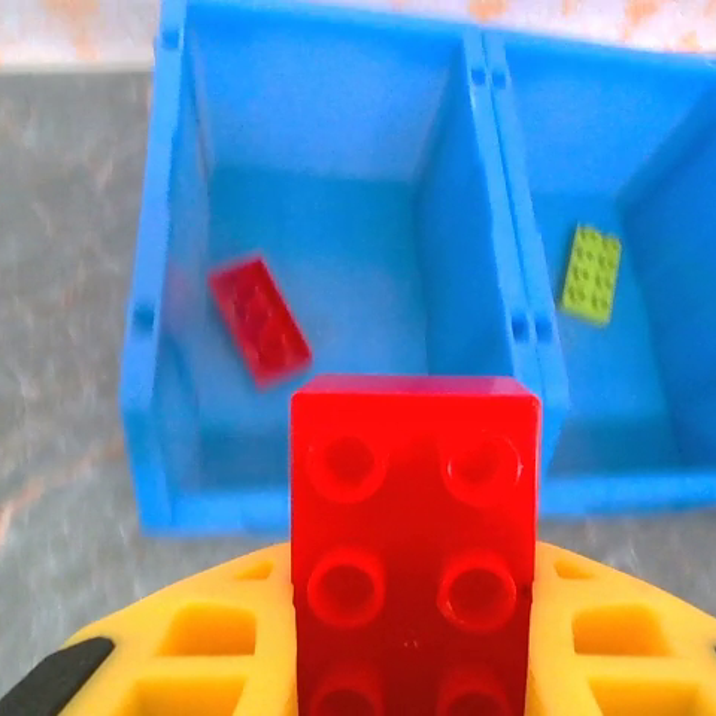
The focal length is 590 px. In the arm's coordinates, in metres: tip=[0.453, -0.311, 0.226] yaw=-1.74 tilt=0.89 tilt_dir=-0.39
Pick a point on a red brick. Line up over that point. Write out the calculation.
Red brick: pixel (413, 552)
Spot straight below the gripper: (410, 576)
Offset right in the picture ≈ -0.006 m
Offset up in the picture ≈ 0.001 m
Picture right, in the arm's axes = (cos(yaw), sin(yaw)) = (cos(-1.74), sin(-1.74)) = (-0.168, -0.986)
Picture up, in the arm's axes = (-sin(yaw), cos(yaw)) = (0.986, -0.168)
Move = offset right × picture right + offset up × picture up = -0.006 × (-0.168, -0.986) + 0.001 × (0.986, -0.168) = (0.002, 0.006) m
New position = tip + move = (0.453, -0.311) + (0.002, 0.006) = (0.455, -0.305) m
Length of the move = √(0.002² + 0.006²) = 0.006 m
Already lined up (within 0.02 m)? 0.006 < 0.02, so yes
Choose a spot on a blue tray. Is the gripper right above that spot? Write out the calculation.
Blue tray: pixel (154, 343)
Spot straight below the gripper: (410, 576)
Offset right in the picture ≈ -0.064 m
Offset up in the picture ≈ 0.080 m
Picture right, in the arm's axes = (cos(yaw), sin(yaw)) = (cos(-1.74), sin(-1.74)) = (-0.168, -0.986)
Picture up, in the arm's axes = (-sin(yaw), cos(yaw)) = (0.986, -0.168)
Move = offset right × picture right + offset up × picture up = -0.064 × (-0.168, -0.986) + 0.080 × (0.986, -0.168) = (0.090, 0.050) m
New position = tip + move = (0.453, -0.311) + (0.090, 0.050) = (0.543, -0.261) m
Length of the move = √(0.090² + 0.050²) = 0.103 m
Lined up (within 0.02 m)? 0.103 ≥ 0.02, so no
